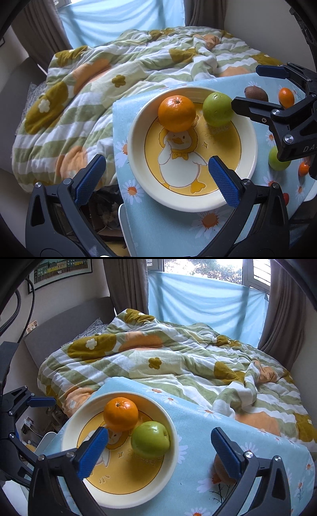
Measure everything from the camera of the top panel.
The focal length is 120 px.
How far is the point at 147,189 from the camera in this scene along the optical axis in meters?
0.132

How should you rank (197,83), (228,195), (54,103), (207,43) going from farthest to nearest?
(207,43) → (54,103) → (197,83) → (228,195)

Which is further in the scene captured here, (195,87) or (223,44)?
(223,44)

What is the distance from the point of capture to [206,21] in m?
0.958

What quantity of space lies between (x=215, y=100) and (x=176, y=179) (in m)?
0.129

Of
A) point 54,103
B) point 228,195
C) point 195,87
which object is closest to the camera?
point 228,195

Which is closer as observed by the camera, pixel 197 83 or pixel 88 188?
pixel 88 188

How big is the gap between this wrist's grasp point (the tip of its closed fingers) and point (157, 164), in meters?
0.054

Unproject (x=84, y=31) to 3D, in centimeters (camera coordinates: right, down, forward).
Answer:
(-76.9, -93.5, 84.1)

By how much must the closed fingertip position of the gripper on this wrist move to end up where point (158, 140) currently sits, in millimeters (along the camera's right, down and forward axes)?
(1, -3, 64)

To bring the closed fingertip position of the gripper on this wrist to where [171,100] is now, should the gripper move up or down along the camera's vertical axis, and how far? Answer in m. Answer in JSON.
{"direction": "up", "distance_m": 0.065}

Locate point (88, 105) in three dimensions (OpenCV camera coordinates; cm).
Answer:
(-30.5, -6.7, 46.9)

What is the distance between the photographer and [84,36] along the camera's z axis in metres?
0.881

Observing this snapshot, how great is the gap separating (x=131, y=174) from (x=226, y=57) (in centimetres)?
81.0

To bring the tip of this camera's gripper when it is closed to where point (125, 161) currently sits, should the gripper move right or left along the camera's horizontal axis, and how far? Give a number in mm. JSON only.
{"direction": "left", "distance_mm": 54}

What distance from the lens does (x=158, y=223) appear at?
0.132 meters

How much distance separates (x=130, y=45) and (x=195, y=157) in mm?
771

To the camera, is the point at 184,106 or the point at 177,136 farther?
the point at 177,136

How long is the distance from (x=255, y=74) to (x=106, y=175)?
592 millimetres

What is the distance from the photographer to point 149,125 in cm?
20.4

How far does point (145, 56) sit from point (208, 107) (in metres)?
0.572

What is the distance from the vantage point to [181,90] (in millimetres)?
208

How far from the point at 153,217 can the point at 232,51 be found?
0.987 metres

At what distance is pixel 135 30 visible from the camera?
898 mm

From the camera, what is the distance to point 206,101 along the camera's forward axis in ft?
0.580

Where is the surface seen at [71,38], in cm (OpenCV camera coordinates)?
(-90.4, -86.0, 80.1)

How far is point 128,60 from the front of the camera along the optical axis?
0.642 meters
